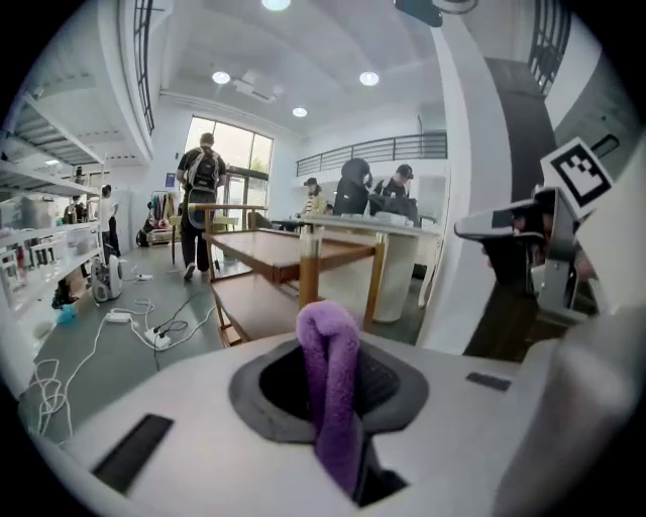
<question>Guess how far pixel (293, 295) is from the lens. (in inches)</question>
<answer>23.0 in</answer>
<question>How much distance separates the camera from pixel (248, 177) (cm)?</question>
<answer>474.3 cm</answer>
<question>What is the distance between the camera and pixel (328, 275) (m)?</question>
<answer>0.579 m</answer>
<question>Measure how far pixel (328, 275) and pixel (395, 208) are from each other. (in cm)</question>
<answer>70.3 cm</answer>
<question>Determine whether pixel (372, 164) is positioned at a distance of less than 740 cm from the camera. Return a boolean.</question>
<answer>true</answer>
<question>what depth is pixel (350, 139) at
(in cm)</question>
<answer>423.3 cm</answer>
